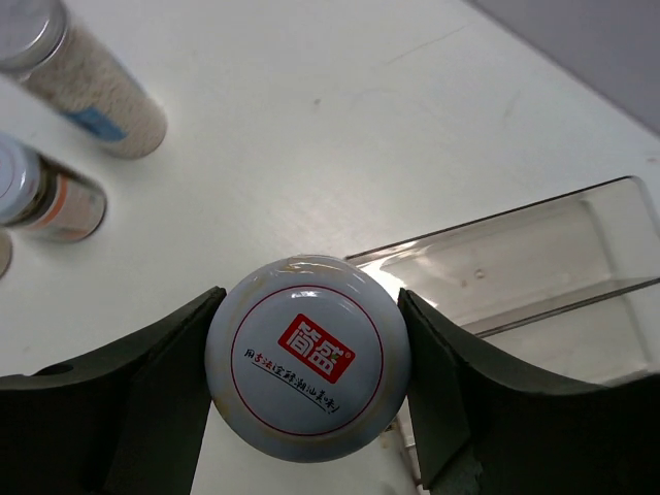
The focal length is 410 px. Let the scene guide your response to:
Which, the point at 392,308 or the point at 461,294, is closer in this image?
the point at 392,308

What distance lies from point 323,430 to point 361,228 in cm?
25.3

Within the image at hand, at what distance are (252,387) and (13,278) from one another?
13.74 inches

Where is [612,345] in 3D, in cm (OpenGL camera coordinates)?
(23.8, -7.8, -33.7)

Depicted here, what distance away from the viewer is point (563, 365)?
1.101ft

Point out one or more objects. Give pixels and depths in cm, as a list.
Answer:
- dark brown bottle (307, 356): 11.1 cm

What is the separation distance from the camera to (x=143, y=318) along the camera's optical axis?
34.4 centimetres

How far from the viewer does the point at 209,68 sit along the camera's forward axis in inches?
14.68

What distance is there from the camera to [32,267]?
0.350 metres

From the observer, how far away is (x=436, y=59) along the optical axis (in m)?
0.372

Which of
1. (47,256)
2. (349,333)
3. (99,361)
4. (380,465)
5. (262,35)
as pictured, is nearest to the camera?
(99,361)

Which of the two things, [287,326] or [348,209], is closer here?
[287,326]

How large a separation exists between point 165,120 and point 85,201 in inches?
3.97

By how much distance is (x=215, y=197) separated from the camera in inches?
14.05

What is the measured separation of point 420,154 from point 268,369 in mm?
293

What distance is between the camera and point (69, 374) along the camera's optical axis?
0.229 feet

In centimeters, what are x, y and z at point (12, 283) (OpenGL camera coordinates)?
(-27.7, -2.6, -34.8)

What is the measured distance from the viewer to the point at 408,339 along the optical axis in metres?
0.128
